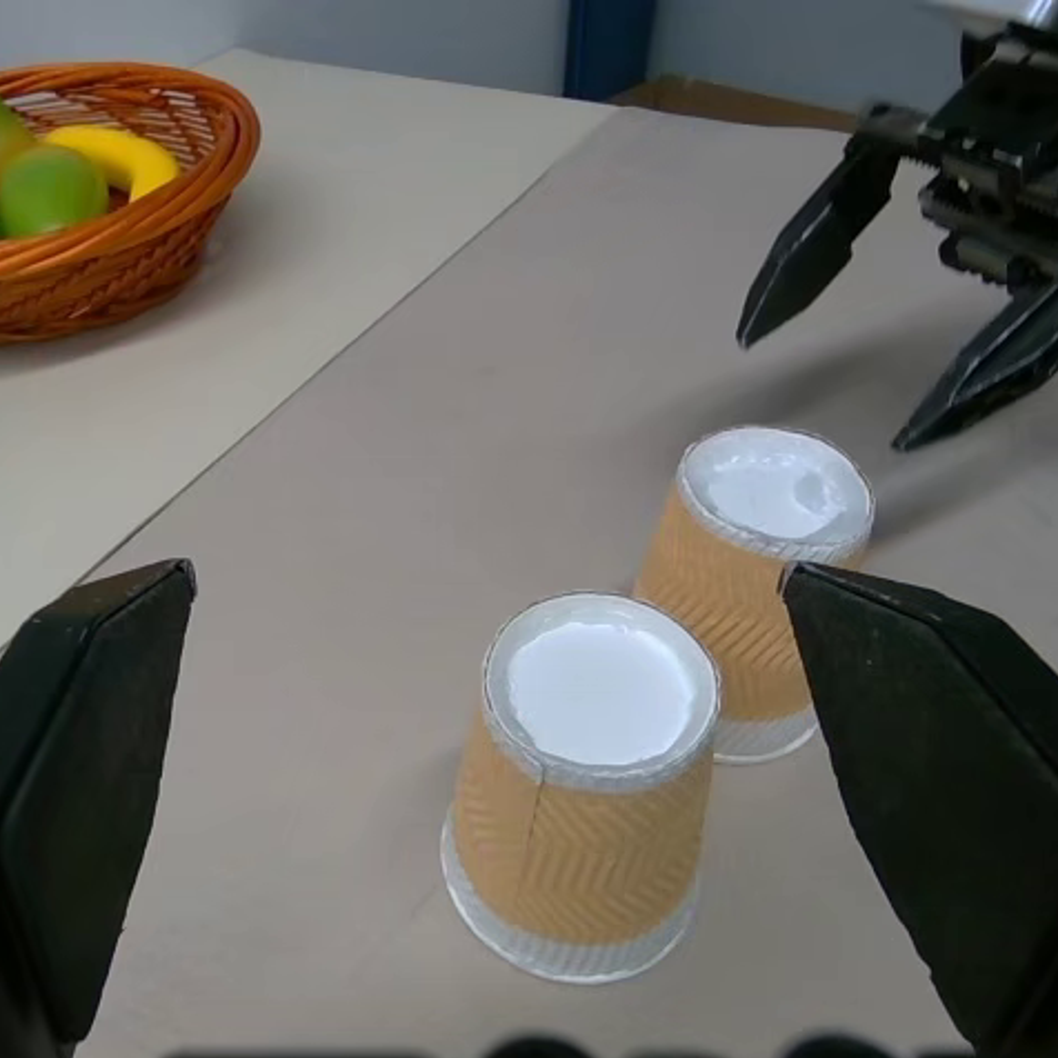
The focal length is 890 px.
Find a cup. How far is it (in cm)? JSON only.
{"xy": [572, 839], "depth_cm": 18.8}
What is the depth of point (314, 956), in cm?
23.0
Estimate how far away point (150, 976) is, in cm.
22.7
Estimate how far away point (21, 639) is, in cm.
7.5
